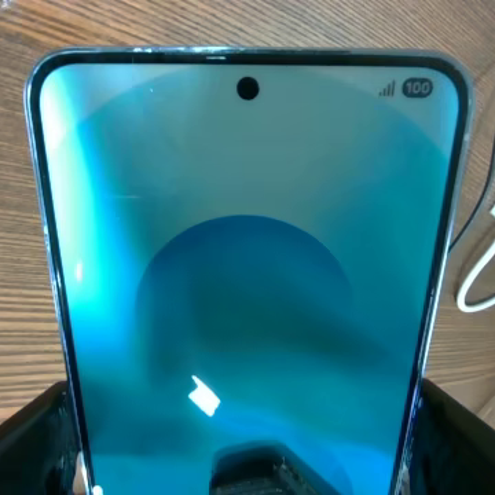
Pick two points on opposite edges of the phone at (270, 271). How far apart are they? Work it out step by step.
True size: about 7.1 cm
Endpoints: (51, 271), (442, 271)
Apparent size = 442 - 51 = 391 px
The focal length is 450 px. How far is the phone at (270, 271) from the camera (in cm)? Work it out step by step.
Distance = focal length * true size / apparent size = 450 * 7.1 / 391 = 8.2 cm
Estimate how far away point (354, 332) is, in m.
0.09
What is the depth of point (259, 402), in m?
0.09
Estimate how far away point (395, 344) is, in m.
0.09
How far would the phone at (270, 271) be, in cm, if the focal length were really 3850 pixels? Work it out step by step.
Distance = focal length * true size / apparent size = 3850 * 7.1 / 391 = 69.9 cm
